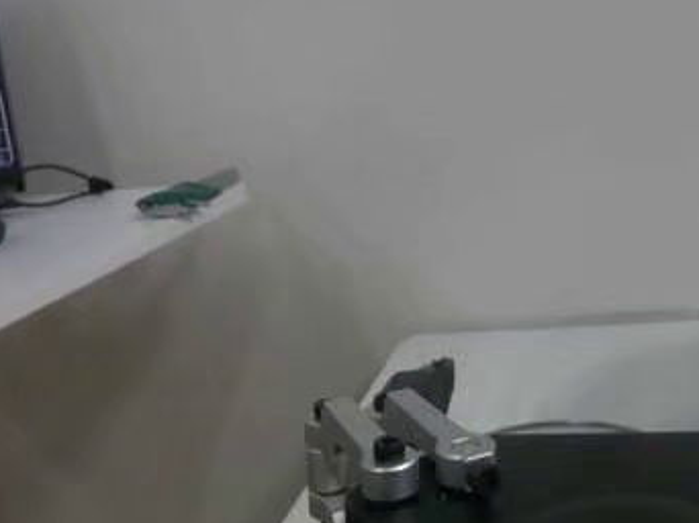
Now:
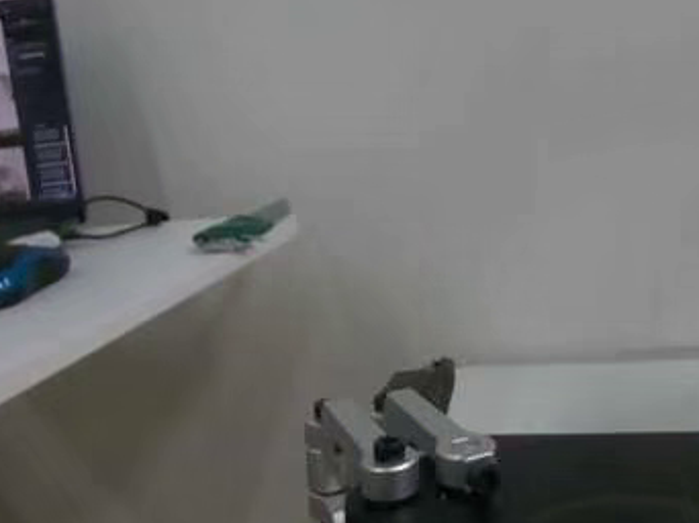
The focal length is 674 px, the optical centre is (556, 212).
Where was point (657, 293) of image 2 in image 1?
[608, 259]
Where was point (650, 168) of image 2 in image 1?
[601, 136]
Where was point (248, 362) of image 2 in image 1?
[199, 334]
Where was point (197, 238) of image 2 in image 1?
[140, 203]
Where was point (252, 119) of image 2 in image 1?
[198, 86]
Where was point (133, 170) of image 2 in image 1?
[74, 138]
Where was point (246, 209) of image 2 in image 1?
[193, 176]
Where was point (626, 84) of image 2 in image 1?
[577, 52]
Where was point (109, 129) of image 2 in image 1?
[47, 96]
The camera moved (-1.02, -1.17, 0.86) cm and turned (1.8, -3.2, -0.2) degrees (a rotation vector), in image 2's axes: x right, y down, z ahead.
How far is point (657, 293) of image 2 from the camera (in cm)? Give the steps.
In image 1: (608, 259)
Lens distortion: small
With the camera's turn undone = (608, 259) rotated by (-1.8, 3.2, 0.2) degrees = (646, 281)
Parallax in y = 281 − 293 = -12 px
Pixels from centre = 281 − 212 = 69 px
Depth = (focal length × move down − pixels from centre × move ahead) / parallax = (674 × (-1.17) − 69 × 0.86) / (-12) = (-788.58 − 59.34) / (-12) = -847.92 / (-12) = 70.7 cm
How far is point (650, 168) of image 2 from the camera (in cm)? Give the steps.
In image 1: (601, 136)
Lens distortion: small
With the camera's turn undone = (601, 136) rotated by (-1.8, 3.2, 0.2) degrees = (639, 157)
Parallax in x = 639 − 650 = -11 px
Pixels from centre = 639 − 556 = 83 px
Depth = (focal length × move right − pixels from centre × move ahead) / parallax = (674 × (-1.02) − 83 × 0.86) / (-11) = (-687.48 − 71.38) / (-11) = -758.86 / (-11) = 69.0 cm
